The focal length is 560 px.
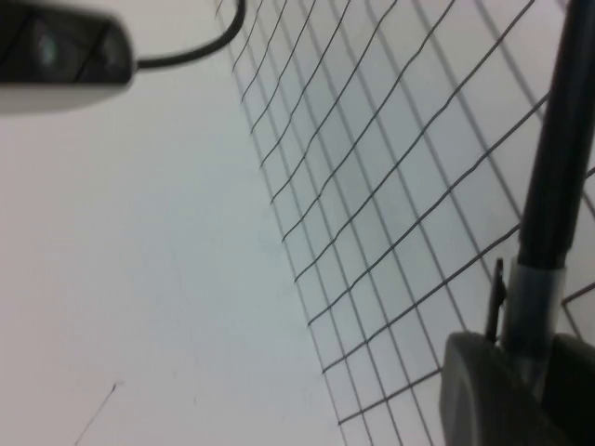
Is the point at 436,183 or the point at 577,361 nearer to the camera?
the point at 577,361

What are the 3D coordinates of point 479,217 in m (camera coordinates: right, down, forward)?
(0.139, -0.009, 0.422)

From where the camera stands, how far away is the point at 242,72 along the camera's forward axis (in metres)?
0.731

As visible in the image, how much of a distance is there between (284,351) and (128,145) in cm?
27.2

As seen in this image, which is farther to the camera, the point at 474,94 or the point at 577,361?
the point at 474,94

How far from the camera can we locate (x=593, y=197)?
1.098 ft

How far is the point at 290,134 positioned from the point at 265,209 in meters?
0.116

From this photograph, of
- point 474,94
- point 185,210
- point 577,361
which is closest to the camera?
point 577,361

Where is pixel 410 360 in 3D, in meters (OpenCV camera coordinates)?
(0.105, 0.117, 0.505)

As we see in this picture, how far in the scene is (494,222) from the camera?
16.06 inches

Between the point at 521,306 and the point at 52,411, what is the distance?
427 millimetres

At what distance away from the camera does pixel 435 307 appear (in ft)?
1.551

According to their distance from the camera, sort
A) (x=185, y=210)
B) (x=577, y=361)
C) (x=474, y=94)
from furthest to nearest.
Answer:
1. (x=185, y=210)
2. (x=474, y=94)
3. (x=577, y=361)

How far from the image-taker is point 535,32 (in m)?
0.367

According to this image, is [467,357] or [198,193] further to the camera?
[198,193]

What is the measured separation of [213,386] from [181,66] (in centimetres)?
38.8

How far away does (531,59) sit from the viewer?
1.213ft

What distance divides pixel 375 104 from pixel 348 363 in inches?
10.62

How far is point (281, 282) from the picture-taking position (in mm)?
612

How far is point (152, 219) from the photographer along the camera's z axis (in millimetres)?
571

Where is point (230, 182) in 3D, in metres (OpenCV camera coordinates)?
(-0.073, -0.055, 0.641)

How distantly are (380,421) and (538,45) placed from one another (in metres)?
0.366

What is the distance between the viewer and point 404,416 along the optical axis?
51.7 centimetres
